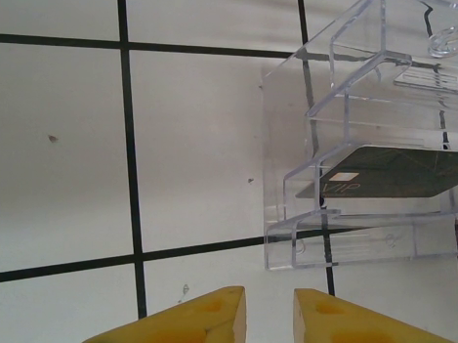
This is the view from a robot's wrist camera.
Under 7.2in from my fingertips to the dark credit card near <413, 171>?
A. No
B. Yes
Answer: B
